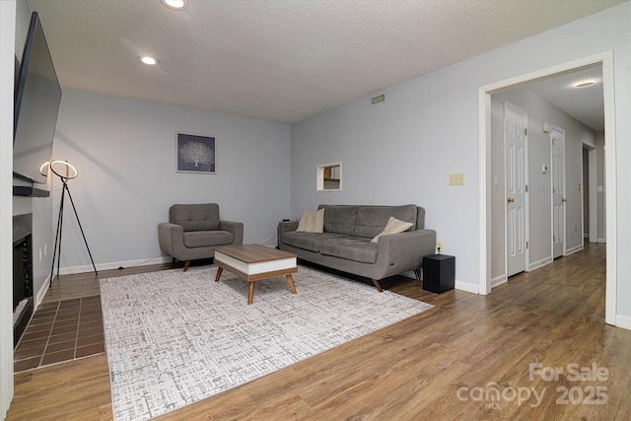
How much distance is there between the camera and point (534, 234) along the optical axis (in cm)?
412

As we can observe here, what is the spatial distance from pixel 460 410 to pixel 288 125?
5517mm

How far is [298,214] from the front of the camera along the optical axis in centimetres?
589

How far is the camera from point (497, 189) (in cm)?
343

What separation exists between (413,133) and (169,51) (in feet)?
9.28

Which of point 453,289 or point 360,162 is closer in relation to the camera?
point 453,289

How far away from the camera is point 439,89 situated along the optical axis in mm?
3438

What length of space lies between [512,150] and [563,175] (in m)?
2.02

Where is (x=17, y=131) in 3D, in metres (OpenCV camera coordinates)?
(-1.71, -0.45, 1.73)

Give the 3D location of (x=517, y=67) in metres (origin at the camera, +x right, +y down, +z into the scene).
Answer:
(1.87, -1.33, 2.80)

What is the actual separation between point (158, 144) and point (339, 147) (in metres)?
2.84

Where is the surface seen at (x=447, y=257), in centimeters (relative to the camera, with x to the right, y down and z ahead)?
(140, 50, 321)

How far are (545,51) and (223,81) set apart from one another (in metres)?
3.35

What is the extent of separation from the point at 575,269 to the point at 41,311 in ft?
19.7

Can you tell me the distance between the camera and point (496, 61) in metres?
2.94

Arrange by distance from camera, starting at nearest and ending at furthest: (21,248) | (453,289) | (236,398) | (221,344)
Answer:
(236,398) < (221,344) < (21,248) < (453,289)

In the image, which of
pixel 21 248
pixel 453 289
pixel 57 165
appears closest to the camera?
pixel 21 248

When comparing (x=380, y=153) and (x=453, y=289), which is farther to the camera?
(x=380, y=153)

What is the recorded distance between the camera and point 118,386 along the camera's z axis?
1529 mm

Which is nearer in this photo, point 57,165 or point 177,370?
point 177,370

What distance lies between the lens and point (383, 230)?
12.4 feet

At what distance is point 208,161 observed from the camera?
16.7 ft

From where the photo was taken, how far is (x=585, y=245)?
5941 millimetres
